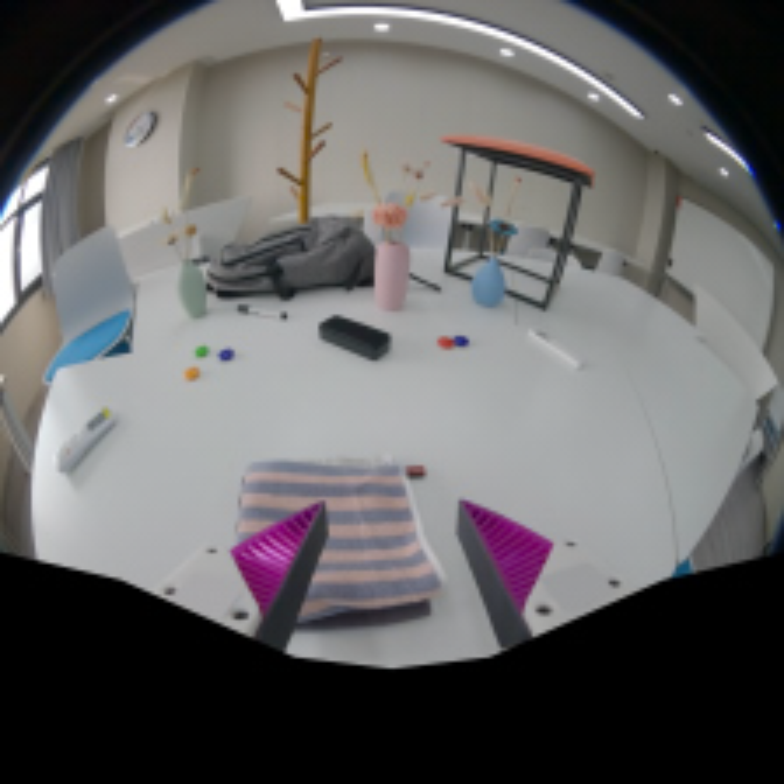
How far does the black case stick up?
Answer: About 3.5 cm
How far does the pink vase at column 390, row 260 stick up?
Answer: About 14.7 cm
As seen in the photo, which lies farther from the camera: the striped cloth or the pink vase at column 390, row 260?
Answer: The pink vase
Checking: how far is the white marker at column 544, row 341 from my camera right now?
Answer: About 60.7 cm
